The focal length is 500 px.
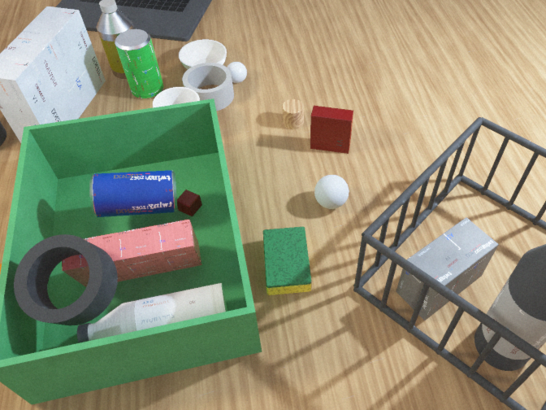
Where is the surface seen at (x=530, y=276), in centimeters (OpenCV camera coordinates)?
(27.6, 7.7, 51.9)

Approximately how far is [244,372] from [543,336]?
376mm

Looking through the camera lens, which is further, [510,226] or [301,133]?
[301,133]

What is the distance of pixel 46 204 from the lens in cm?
82.8

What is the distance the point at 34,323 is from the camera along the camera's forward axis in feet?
2.292

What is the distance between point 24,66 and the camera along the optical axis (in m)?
0.849

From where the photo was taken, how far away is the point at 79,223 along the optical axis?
0.841m

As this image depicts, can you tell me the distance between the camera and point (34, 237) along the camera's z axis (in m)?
0.755

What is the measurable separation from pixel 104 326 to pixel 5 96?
0.452 meters

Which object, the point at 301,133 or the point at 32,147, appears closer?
the point at 32,147

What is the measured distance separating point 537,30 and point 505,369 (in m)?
0.858

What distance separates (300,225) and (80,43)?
1.816 ft

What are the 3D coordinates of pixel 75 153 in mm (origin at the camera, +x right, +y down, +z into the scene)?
(-332, -87, 868)

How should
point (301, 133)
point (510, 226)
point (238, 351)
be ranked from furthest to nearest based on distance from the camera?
point (301, 133)
point (510, 226)
point (238, 351)

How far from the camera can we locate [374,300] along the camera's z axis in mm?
713

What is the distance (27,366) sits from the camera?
583 mm

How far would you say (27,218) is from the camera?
741 mm
